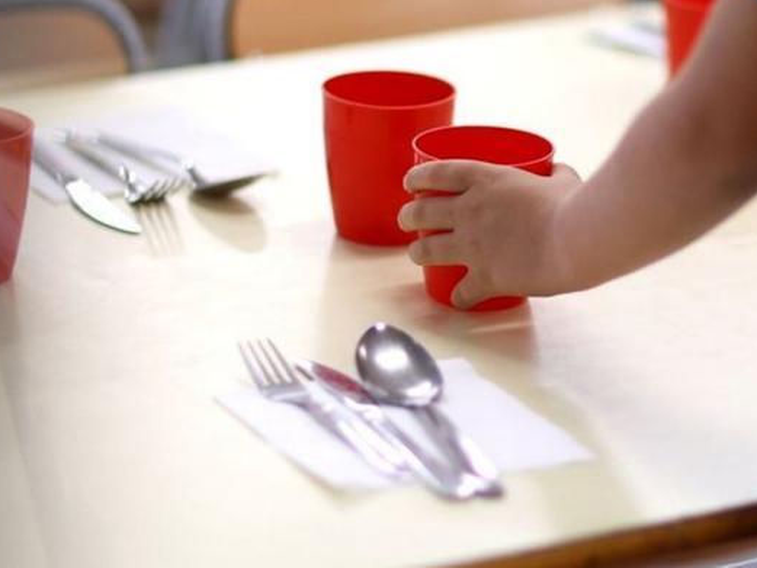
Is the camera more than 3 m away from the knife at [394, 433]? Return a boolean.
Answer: false
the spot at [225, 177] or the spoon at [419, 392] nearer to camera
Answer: Going with the spoon at [419, 392].
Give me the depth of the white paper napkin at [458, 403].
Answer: 1.35 m, roughly.
